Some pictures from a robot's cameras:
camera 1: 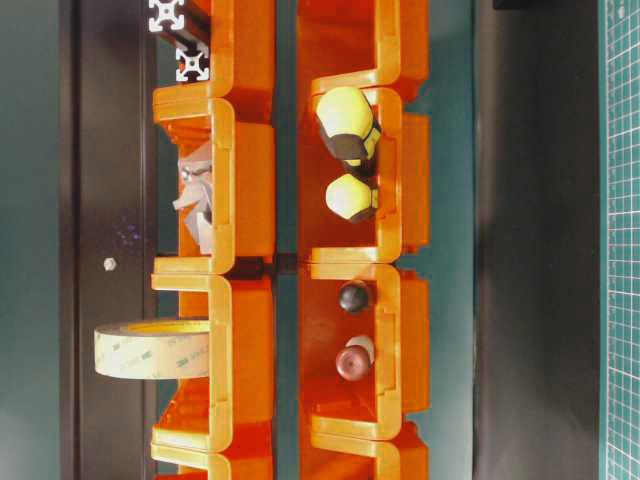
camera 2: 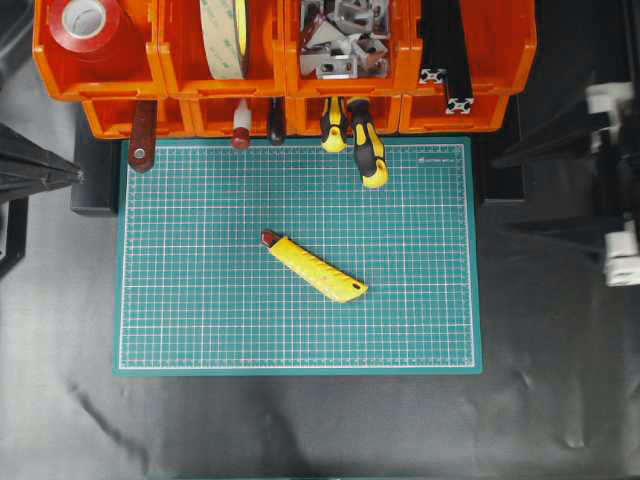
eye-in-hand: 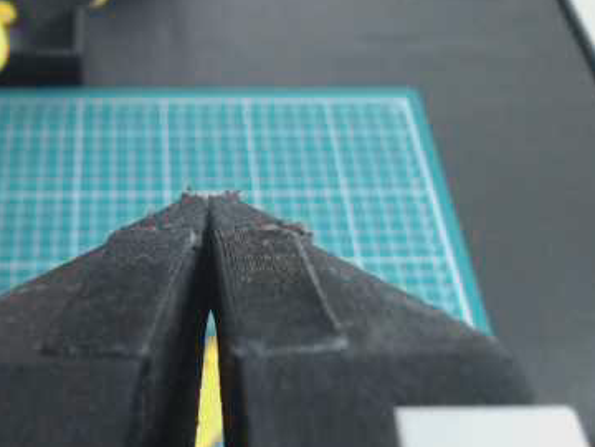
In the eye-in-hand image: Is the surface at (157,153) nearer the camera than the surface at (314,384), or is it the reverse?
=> the surface at (314,384)
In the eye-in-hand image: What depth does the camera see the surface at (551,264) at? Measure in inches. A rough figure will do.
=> 22 in
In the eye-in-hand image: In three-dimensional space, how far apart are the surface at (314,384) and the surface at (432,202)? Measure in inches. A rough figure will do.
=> 20 in
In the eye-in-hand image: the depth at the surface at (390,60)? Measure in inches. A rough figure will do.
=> 26 in
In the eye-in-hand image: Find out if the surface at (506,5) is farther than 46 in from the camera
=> nope
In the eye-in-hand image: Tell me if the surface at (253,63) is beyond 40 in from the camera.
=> nope
